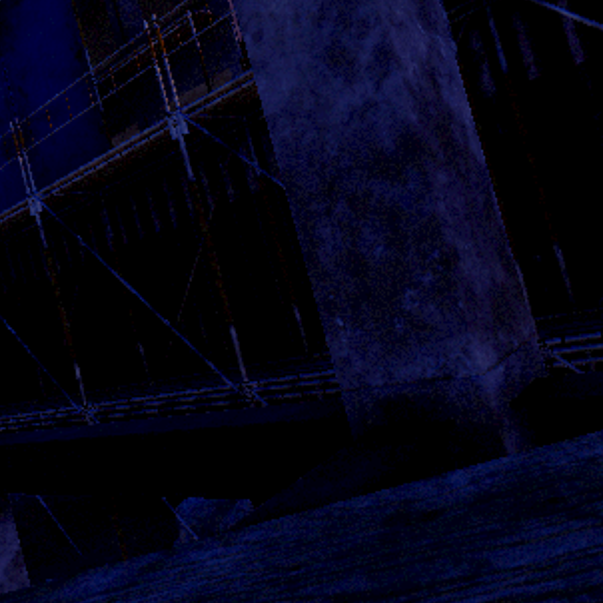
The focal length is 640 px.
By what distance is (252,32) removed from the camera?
2.54 meters

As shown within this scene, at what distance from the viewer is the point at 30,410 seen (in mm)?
13648

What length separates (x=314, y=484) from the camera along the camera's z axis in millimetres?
2062

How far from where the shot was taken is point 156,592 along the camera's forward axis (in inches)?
59.8

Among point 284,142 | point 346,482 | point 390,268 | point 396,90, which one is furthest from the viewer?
point 284,142

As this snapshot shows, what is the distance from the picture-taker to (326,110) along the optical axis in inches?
95.1

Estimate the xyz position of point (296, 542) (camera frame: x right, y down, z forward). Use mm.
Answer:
(-19, 577, 1599)

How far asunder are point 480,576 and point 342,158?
1.59m

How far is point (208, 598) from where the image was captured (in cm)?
142

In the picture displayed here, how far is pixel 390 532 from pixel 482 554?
255 mm

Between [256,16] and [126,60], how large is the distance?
50.8 ft

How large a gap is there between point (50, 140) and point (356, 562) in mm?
19499

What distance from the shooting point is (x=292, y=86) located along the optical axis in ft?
8.14

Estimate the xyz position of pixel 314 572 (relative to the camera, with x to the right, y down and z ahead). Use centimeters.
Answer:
(2, 57, 142)

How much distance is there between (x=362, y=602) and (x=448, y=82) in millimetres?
2019

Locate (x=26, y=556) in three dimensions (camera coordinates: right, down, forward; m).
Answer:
(-5.49, 5.00, 12.74)

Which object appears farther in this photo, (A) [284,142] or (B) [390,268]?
(A) [284,142]

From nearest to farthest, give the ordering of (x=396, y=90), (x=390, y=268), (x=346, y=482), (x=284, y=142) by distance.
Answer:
(x=346, y=482)
(x=396, y=90)
(x=390, y=268)
(x=284, y=142)

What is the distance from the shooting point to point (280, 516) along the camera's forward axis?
187 cm

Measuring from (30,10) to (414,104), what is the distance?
19.5 m

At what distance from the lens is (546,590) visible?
45.1 inches

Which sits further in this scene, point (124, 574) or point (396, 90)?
point (396, 90)

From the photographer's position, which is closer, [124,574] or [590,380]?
[124,574]
